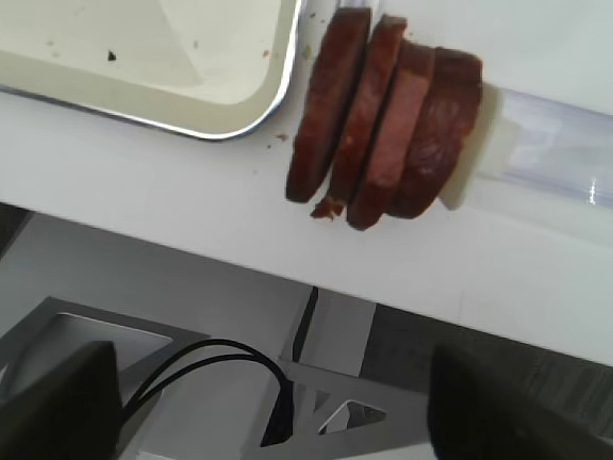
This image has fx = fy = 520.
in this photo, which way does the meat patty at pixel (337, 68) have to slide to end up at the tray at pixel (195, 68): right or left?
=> left
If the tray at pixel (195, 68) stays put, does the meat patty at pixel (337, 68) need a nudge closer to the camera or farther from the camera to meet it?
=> farther
